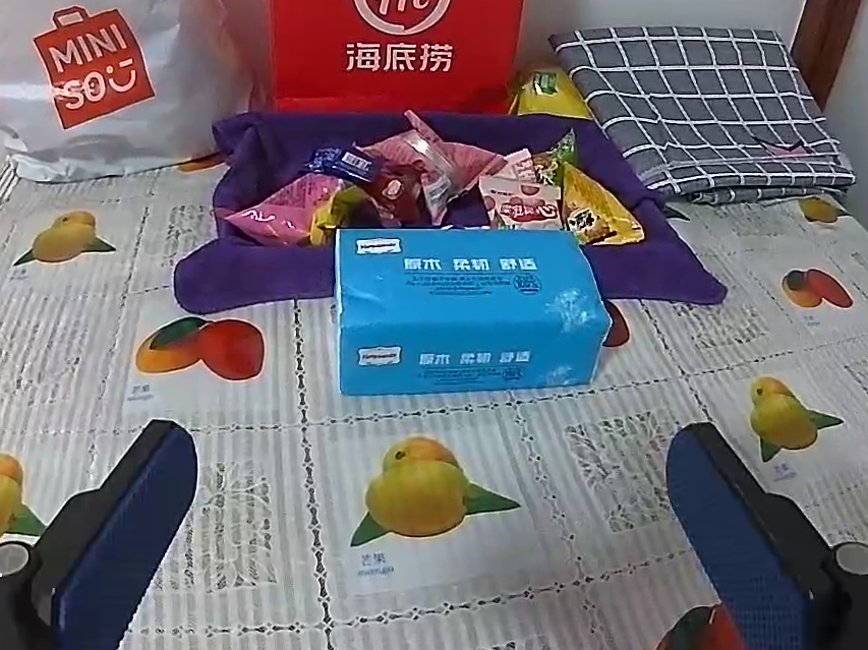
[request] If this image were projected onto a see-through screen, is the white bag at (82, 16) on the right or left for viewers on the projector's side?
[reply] left
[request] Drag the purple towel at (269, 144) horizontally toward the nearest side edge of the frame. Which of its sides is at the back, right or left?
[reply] right
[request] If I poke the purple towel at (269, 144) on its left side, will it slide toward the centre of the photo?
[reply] yes
